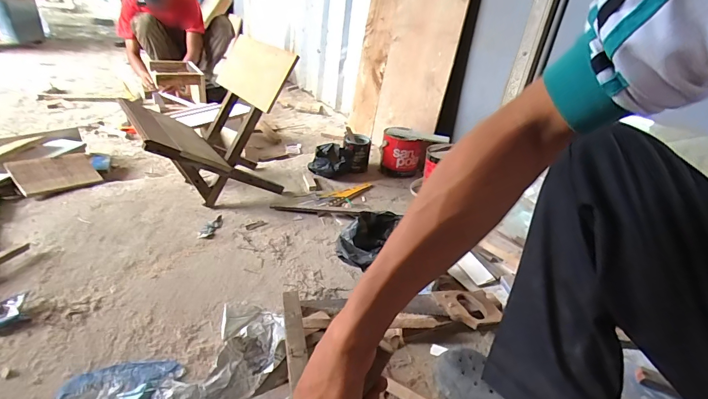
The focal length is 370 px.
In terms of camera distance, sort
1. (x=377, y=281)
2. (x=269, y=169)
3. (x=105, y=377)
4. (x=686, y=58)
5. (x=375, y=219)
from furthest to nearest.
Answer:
(x=269, y=169)
(x=375, y=219)
(x=105, y=377)
(x=377, y=281)
(x=686, y=58)

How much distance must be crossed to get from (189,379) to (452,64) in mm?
1313

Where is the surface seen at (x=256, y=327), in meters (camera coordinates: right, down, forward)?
(-0.184, 0.243, 0.706)

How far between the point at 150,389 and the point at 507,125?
616 mm

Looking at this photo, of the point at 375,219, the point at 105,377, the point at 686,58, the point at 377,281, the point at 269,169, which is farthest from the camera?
the point at 269,169

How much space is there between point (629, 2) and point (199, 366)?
0.75 m

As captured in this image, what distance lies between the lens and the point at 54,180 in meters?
1.09

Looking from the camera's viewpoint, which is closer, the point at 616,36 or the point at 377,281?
the point at 616,36

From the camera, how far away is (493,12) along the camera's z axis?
4.591 feet

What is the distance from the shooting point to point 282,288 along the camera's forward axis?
0.85 meters

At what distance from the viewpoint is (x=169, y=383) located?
581mm

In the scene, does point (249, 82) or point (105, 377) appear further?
point (249, 82)

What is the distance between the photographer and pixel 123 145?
1491mm

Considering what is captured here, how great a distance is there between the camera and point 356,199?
4.080ft

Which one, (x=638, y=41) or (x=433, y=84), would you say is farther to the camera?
(x=433, y=84)

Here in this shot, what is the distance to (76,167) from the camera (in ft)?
3.79

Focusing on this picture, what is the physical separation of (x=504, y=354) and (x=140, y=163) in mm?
1364

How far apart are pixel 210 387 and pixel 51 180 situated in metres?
0.91

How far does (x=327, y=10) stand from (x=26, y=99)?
5.662ft

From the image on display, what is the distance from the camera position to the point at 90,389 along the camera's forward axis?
0.59 meters

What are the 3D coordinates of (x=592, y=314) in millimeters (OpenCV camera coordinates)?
(305, 146, 476)

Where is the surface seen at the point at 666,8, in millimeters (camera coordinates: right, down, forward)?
(176, -107, 210)

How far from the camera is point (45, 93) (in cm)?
186.3
